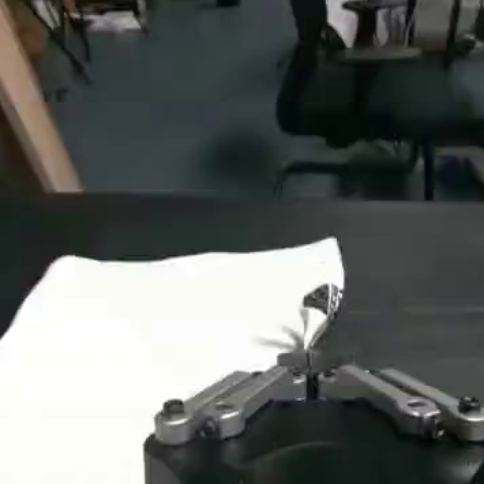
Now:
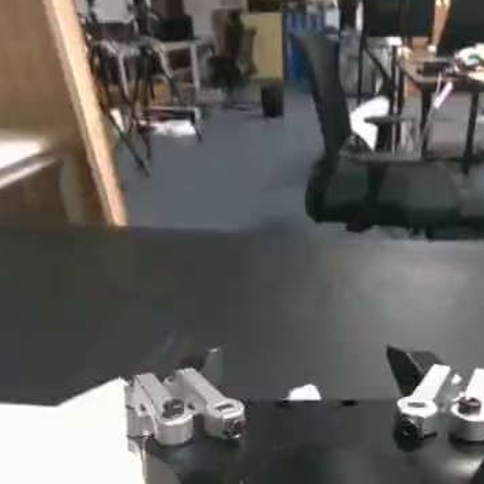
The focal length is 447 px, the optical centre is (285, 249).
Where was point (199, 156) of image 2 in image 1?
[147, 57]
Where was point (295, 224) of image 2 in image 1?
[264, 141]
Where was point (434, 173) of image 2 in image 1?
[428, 74]
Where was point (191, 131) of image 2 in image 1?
[135, 25]
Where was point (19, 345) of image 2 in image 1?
out of view
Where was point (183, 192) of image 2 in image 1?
[132, 101]
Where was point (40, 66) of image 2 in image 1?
out of view
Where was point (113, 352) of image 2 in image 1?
out of view
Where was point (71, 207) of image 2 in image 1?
out of view
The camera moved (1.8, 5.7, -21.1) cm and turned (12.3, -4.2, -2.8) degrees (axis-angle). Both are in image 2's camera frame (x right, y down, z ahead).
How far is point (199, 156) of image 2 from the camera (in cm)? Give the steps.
In image 1: (147, 57)
Lens distortion: small
With the camera's turn undone = (147, 57) rotated by (-12.3, 4.2, 2.8) degrees = (196, 160)
Shift in y = 160 - 156 = 4 px, too small to triangulate
Estimated depth: about 384.7 cm
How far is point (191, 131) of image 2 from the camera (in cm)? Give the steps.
In image 1: (135, 25)
Lens distortion: small
With the camera's turn undone = (135, 25) rotated by (-12.3, 4.2, 2.8) degrees = (189, 133)
Shift in x = 189 - 191 = -2 px, too small to triangulate
Estimated depth: about 452.1 cm
